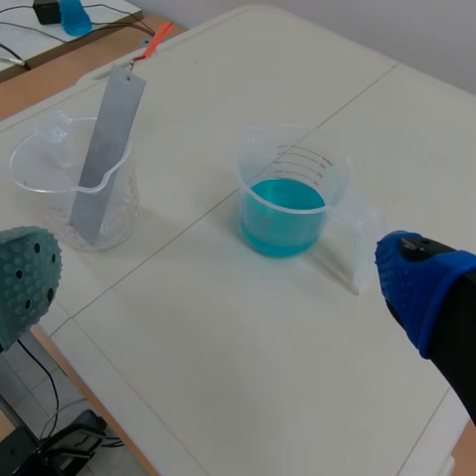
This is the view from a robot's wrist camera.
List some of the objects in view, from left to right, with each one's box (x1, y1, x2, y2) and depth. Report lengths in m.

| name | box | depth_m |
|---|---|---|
| clear plastic beaker | [10, 112, 140, 250] | 0.337 |
| gray metal strip | [70, 66, 146, 245] | 0.305 |
| clear plastic beaker | [237, 125, 386, 290] | 0.363 |

